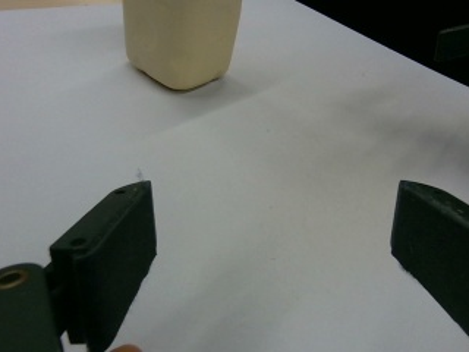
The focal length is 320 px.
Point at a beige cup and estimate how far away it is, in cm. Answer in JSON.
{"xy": [179, 31], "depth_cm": 25.3}
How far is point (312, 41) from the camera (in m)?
0.48
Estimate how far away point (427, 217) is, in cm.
7.9
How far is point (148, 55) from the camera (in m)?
0.28
